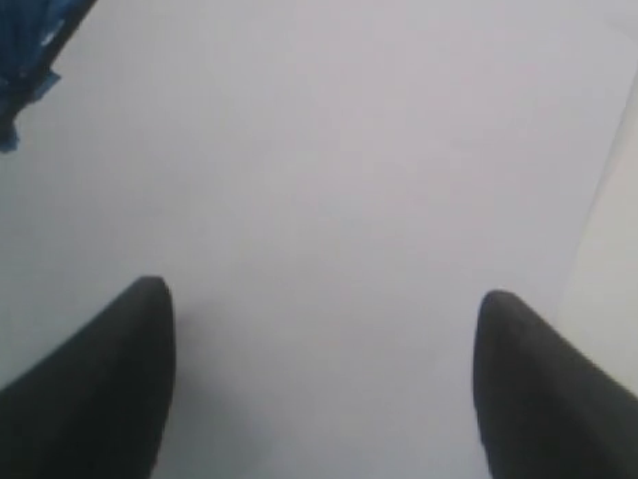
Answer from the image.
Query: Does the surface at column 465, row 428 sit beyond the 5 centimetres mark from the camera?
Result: Yes.
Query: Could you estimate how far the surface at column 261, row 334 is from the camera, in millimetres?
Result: Around 133 millimetres.
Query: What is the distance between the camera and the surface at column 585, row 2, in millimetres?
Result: 165 millimetres.
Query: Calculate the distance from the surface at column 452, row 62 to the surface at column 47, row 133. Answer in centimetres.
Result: Just about 9.0 centimetres.
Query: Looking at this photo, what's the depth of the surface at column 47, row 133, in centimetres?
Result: That's 13.7 centimetres.
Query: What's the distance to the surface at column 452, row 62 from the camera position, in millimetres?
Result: Around 155 millimetres.
